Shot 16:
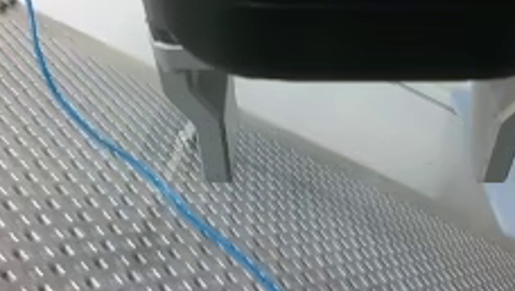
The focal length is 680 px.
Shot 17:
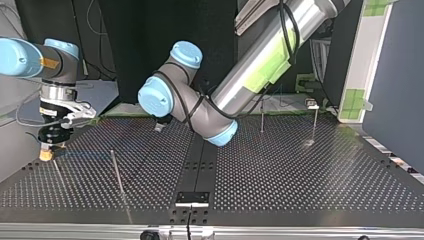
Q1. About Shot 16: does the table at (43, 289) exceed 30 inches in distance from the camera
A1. No

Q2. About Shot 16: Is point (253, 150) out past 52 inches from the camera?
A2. No

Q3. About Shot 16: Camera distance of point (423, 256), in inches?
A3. 25.3

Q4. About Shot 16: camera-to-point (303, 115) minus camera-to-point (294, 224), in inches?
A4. 26.5

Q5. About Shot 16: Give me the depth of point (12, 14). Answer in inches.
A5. 27.3

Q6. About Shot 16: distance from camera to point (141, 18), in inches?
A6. 46.7

